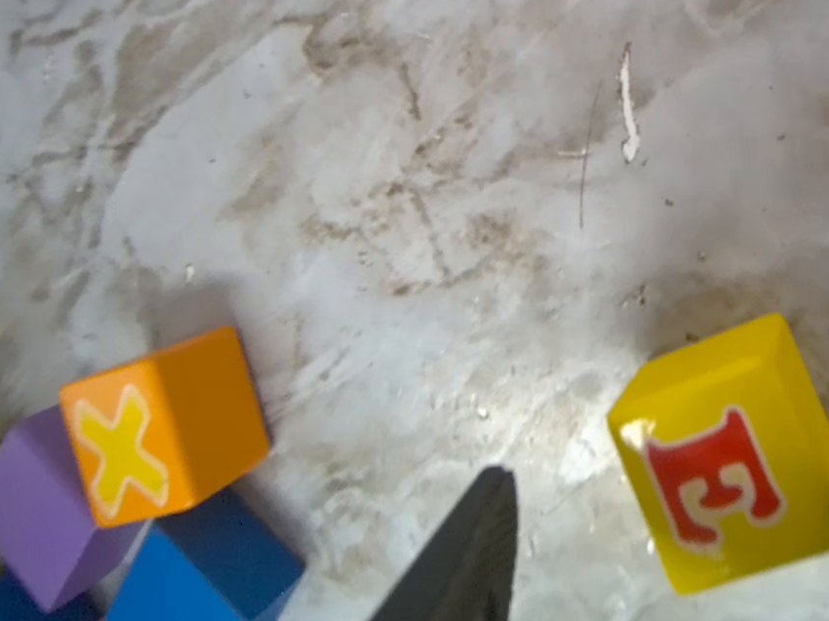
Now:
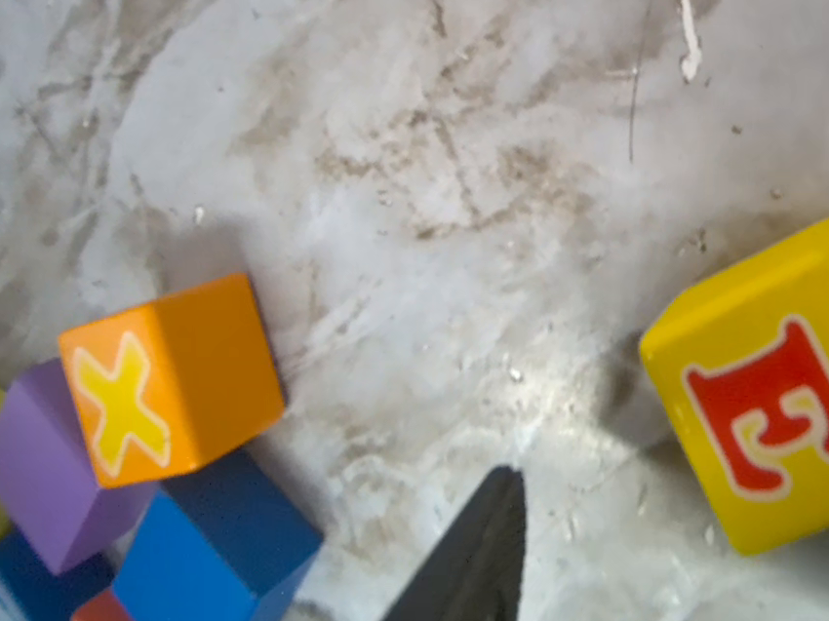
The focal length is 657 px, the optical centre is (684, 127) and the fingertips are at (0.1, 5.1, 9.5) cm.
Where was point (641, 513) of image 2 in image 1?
[592, 530]
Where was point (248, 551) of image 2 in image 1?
[237, 580]
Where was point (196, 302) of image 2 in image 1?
[193, 355]
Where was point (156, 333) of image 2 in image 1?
[156, 384]
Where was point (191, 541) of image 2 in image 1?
[184, 573]
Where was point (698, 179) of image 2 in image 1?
[638, 243]
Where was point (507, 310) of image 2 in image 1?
[475, 356]
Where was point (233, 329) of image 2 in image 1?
[225, 377]
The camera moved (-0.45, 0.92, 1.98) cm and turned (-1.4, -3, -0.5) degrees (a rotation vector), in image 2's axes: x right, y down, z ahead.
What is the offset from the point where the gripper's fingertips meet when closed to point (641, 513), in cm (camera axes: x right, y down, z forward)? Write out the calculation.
Same point in image 1: (592, 530)
Lens distortion: small
With the camera's turn undone = (592, 530) rotated by (1.4, 3, 0.5) degrees = (625, 505)
Parallax in x = 625 - 641 = -16 px
Pixels from centre = 625 - 684 = -59 px
Depth = (focal length * move right - pixels from centre * move ahead) / parallax = (657 * (-0.45) - (-59) * 1.98) / (-16) = (-295.65 - (-116.82)) / (-16) = -178.83 / (-16) = 11.2 cm
Right of the camera: about -0.7 cm
Down from the camera: about 6.1 cm
Offset = (right, down, depth) - fingertips = (-0.7, 6.1, 11.2) - (0.1, 5.1, 9.5) = (-0.8, 1.0, 1.7) cm
Between the fingers? maybe
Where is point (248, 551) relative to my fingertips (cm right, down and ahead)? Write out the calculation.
Same point in image 1: (237, 580)
Lens distortion: small
With the camera's turn undone = (237, 580) rotated by (1.4, 3, 0.5) degrees = (289, 539)
Parallax in x = 289 - 248 = 41 px
Pixels from centre = 289 - 684 = -395 px
Depth = (focal length * move right - pixels from centre * move ahead) / parallax = (657 * (-0.45) - (-395) * 1.98) / 41 = (-295.65 - (-782.1)) / 41 = 486.45 / 41 = 11.9 cm
Right of the camera: about -7.9 cm
Down from the camera: about 7.2 cm
Offset = (right, down, depth) - fingertips = (-7.9, 7.2, 11.9) - (0.1, 5.1, 9.5) = (-8.0, 2.1, 2.4) cm
Between the fingers? no
